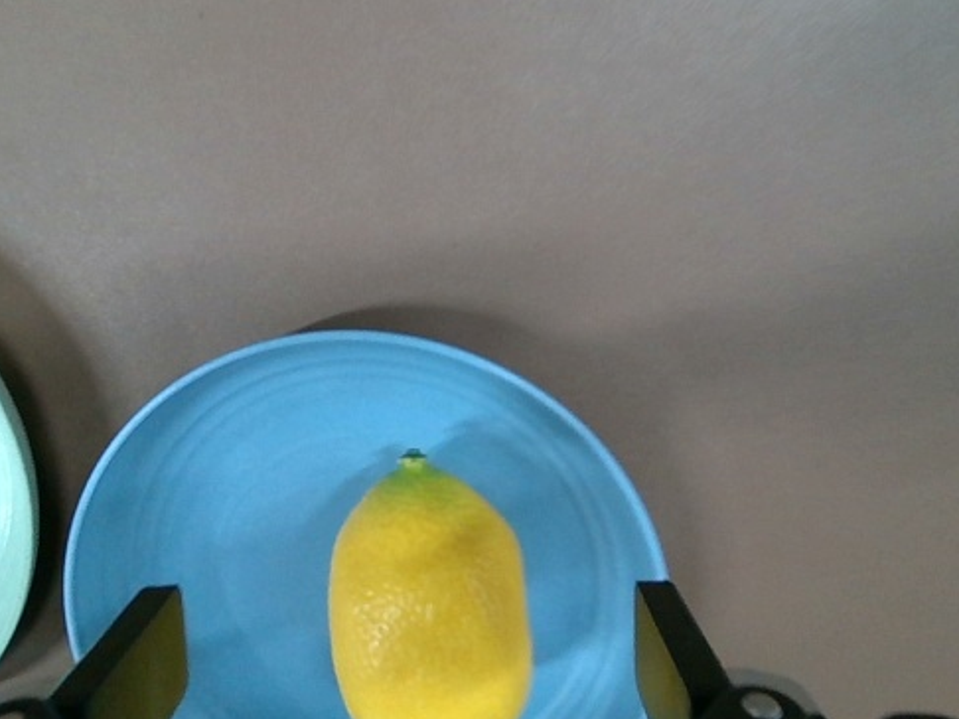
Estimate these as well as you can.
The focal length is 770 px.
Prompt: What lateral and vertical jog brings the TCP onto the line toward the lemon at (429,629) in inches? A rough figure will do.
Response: 0 right / 1 down

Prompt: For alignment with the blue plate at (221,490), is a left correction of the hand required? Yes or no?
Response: Yes.

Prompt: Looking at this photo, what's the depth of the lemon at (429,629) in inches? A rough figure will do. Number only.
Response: 8

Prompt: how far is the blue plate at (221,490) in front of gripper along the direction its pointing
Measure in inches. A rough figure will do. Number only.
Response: 3

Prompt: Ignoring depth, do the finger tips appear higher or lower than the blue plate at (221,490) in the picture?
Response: Lower.

